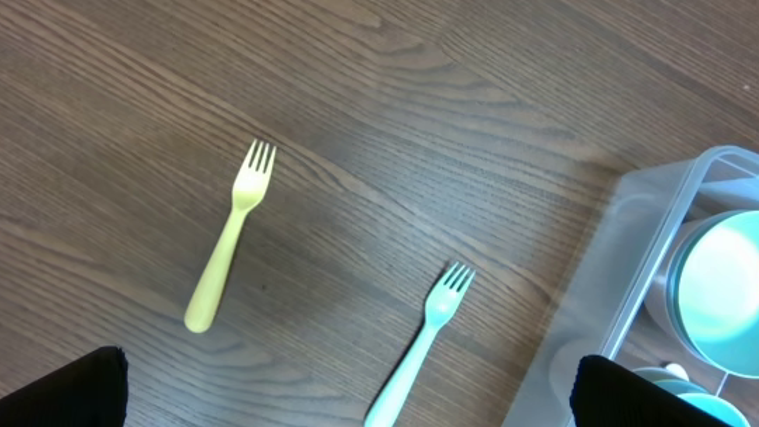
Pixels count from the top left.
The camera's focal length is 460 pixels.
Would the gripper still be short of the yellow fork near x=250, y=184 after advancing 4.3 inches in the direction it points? yes
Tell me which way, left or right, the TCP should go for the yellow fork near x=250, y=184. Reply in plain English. Horizontally, the yellow fork near x=250, y=184 is offset from the gripper to the left.
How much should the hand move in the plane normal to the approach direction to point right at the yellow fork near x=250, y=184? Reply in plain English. To line the gripper up with the yellow fork near x=250, y=184 in its own frame, it should move 3.2 inches to the left and 2.7 inches down.
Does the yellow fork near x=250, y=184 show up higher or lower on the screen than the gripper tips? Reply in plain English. In the picture, the yellow fork near x=250, y=184 appears higher than the gripper tips.
